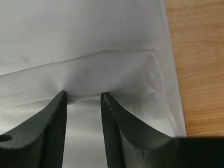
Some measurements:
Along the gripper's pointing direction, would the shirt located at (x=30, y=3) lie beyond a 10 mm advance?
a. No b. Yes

b

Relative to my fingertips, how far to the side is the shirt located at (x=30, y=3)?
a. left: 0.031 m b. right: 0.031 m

a

